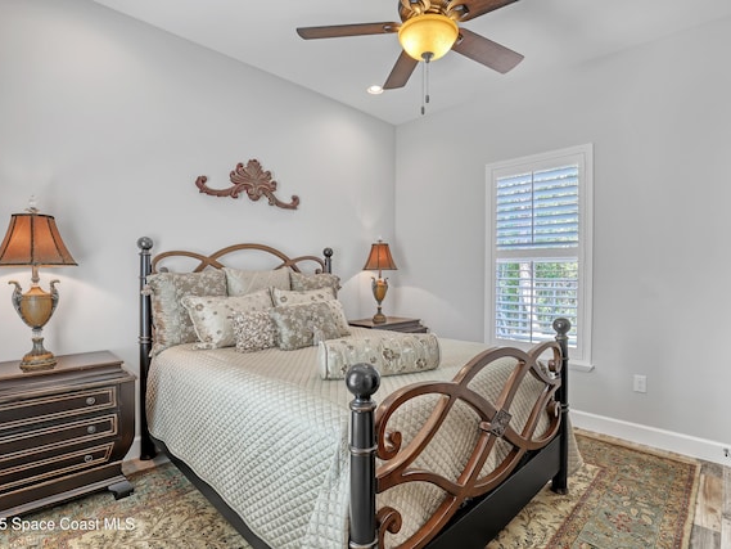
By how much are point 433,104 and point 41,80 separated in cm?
307

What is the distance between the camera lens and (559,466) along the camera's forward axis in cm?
231

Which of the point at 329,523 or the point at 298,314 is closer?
the point at 329,523

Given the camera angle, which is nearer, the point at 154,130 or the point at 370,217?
the point at 154,130

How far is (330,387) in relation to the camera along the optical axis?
1719 millimetres

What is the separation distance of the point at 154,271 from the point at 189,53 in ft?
5.37

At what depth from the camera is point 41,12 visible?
98.2 inches

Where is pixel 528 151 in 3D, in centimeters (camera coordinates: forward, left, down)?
(360, -141, -107)

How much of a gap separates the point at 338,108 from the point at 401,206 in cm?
122

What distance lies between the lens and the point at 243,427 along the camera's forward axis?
67.5 inches

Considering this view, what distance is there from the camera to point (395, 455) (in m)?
1.29

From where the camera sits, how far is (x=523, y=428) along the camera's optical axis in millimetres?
1977

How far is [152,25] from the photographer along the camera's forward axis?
9.57 feet

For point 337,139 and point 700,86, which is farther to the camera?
point 337,139

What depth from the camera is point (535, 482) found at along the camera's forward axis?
207cm

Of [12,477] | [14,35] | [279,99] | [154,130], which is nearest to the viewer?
[12,477]

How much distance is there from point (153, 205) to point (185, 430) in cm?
161

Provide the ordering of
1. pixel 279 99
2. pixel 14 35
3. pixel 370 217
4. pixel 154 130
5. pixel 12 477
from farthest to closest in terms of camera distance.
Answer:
pixel 370 217, pixel 279 99, pixel 154 130, pixel 14 35, pixel 12 477

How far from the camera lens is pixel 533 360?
1.98 metres

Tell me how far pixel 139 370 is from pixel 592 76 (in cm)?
400

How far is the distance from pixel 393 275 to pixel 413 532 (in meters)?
3.45

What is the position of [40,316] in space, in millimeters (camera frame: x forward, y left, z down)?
(2240, 1721, 225)

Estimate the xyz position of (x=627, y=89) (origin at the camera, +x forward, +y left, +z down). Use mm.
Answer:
(3065, -1940, -1368)
